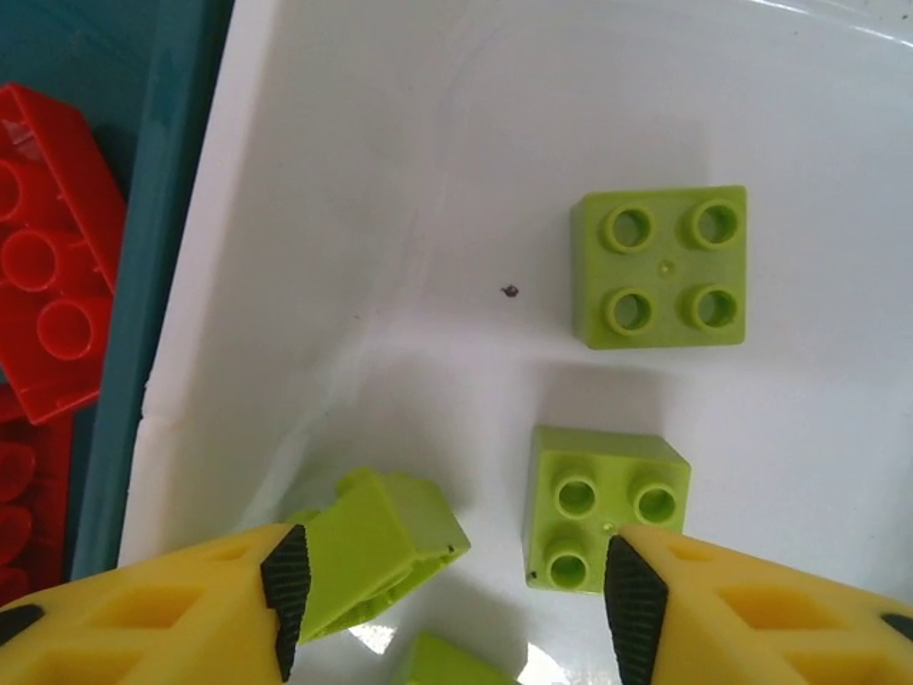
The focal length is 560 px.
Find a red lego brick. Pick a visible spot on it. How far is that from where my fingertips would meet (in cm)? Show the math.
Where the fingertips would meet: at (456, 551), depth ≈ 9.4 cm
Red lego brick: at (62, 203), depth ≈ 11.9 cm
Forward = object depth - fingertip depth = 11.9 - 9.4 = 2.5 cm
Right of the fingertips ≈ -8.4 cm
Down from the fingertips ≈ -6.5 cm
Total distance = sqrt(forward^2 + right^2 + down^2) = sqrt(2.5^2 + (-8.4)^2 + (-6.5)^2) = 10.9 cm
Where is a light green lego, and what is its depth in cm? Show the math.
Position in the image: (661, 257)
Opposite edges: (574, 270), (745, 265)
Size in the image = sqrt((745 - 574)^2 + (270 - 265)^2) = 171 px
Real size ≈ 3.3 cm
Depth = focal length * real size / size in the image = 560 * 3.3 / 171 = 10.8 cm
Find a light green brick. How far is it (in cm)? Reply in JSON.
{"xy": [391, 531], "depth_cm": 10.6}
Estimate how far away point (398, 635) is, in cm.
14.3
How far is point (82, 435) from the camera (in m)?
0.142
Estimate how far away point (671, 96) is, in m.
0.123
